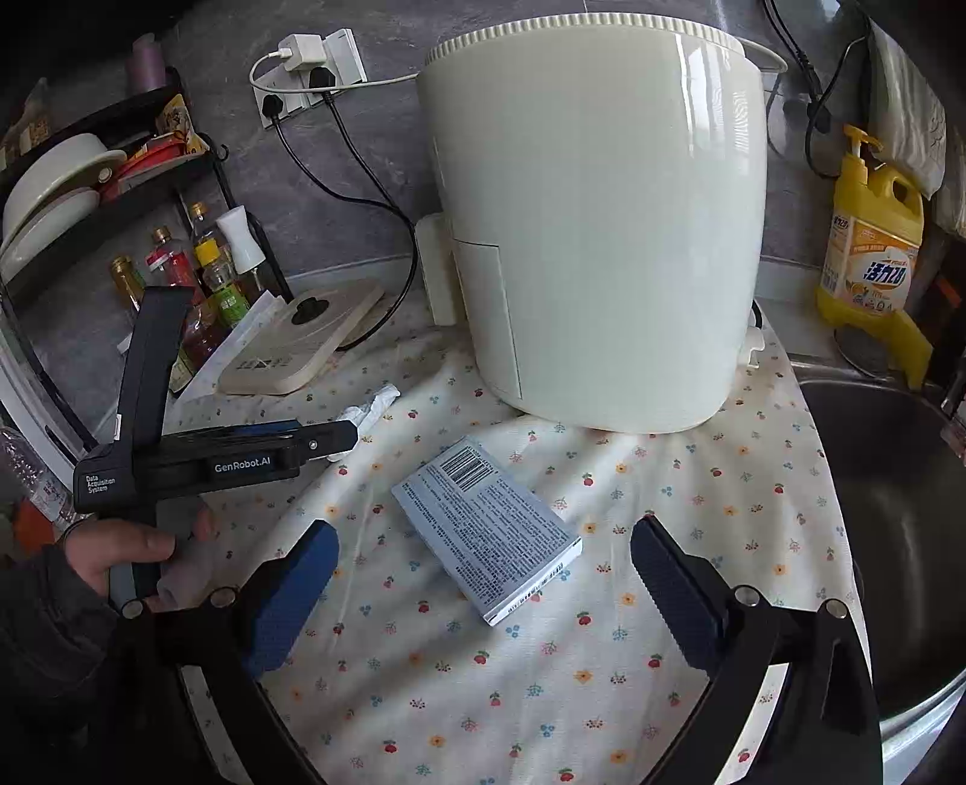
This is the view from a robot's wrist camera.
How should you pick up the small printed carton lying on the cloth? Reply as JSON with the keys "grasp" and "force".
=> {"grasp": "close the jaws on its two long sides", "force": "gentle, so the carton isn't crushed"}
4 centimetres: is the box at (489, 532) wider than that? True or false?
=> True.
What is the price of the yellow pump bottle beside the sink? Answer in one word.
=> Unknown
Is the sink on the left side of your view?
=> No, the sink is on the right side.
